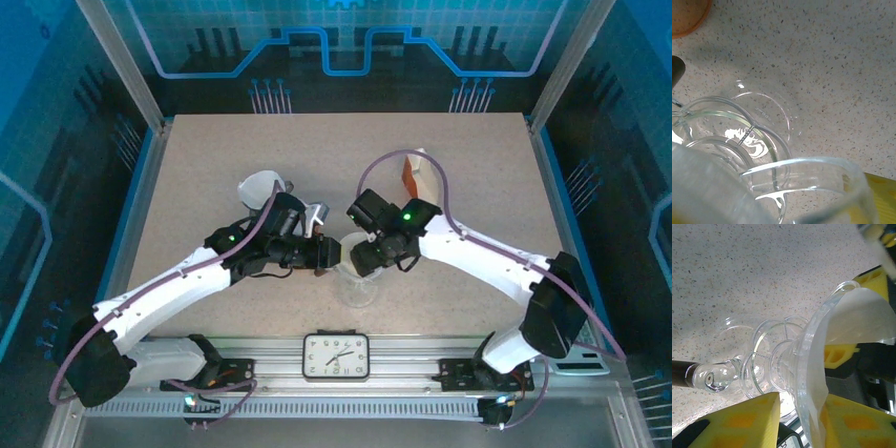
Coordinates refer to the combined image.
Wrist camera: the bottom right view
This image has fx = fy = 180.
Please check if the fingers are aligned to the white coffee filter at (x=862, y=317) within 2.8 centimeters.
No.
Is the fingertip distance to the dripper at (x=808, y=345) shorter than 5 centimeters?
Yes.
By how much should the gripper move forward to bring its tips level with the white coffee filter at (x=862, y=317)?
5.6 centimeters.
